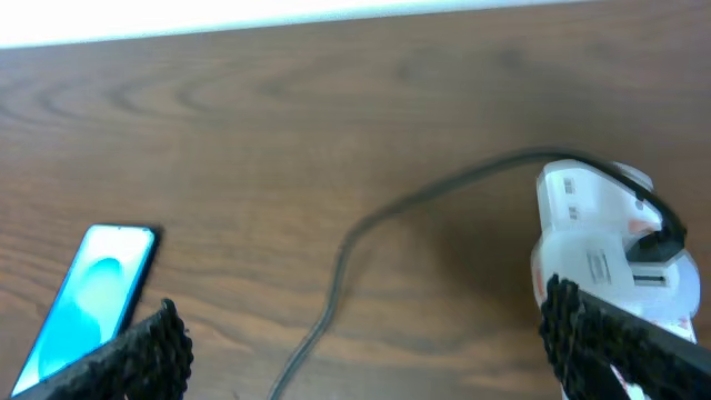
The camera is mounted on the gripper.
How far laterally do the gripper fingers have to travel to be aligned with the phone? left 20.6cm
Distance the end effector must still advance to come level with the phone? 14.4cm
